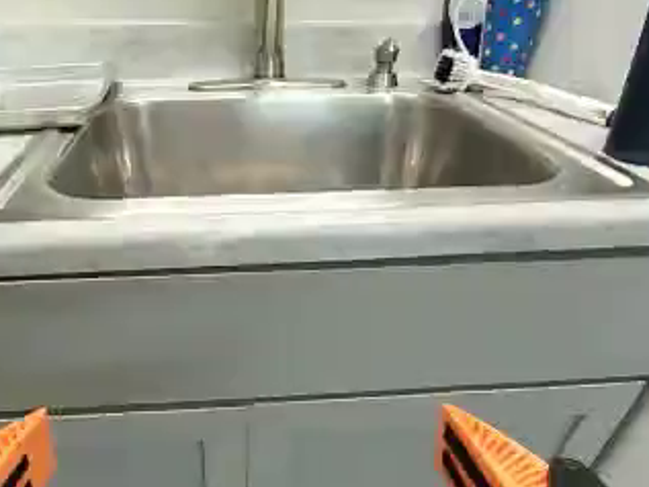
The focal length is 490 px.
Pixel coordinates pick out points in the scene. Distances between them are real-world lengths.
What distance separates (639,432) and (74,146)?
77.3 centimetres

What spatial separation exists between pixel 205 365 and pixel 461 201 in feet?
0.91

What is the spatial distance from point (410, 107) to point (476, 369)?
45.8cm

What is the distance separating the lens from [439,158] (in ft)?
2.67

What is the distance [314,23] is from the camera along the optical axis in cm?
89.6

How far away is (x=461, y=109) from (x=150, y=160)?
47.5cm

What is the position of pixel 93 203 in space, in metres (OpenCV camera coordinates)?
(-0.204, -0.037, 0.412)

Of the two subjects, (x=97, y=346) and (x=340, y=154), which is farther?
(x=340, y=154)

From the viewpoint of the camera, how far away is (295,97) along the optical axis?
0.81m

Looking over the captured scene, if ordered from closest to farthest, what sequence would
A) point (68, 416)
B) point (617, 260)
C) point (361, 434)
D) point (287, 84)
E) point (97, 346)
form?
1. point (97, 346)
2. point (68, 416)
3. point (617, 260)
4. point (361, 434)
5. point (287, 84)

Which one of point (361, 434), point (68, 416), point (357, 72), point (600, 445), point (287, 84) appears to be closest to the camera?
point (68, 416)

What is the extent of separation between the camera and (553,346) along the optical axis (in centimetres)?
55.3

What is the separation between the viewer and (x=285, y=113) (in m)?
0.81

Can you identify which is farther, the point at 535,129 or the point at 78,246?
the point at 535,129

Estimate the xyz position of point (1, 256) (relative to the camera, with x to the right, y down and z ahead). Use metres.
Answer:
(-0.256, 0.008, 0.352)

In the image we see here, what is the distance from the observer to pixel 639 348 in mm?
591

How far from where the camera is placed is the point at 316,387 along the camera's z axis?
1.639ft

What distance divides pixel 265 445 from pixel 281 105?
0.53 m

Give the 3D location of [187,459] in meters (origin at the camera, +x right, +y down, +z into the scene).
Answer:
(-0.157, 0.250, 0.520)

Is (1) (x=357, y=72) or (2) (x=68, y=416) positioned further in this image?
(1) (x=357, y=72)

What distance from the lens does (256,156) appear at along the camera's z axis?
2.707ft

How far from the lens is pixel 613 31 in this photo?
27.79 inches

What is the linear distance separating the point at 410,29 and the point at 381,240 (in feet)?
2.08
